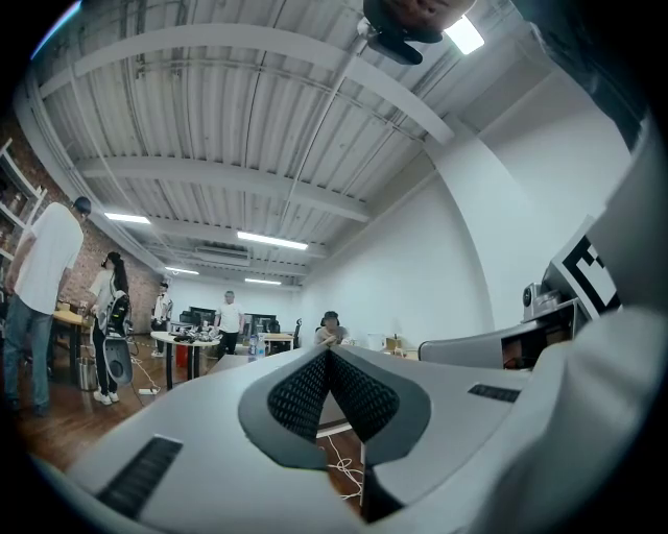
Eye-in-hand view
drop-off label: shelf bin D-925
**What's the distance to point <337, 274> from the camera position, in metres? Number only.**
3.66

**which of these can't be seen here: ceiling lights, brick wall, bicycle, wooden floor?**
bicycle

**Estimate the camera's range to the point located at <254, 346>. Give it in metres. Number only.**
1.27

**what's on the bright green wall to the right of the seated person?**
that wall is white, not green

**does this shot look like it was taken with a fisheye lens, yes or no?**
yes

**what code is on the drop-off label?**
the drop-off label says D-925.

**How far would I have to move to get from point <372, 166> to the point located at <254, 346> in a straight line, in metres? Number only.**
2.63

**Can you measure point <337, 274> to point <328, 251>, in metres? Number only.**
0.81

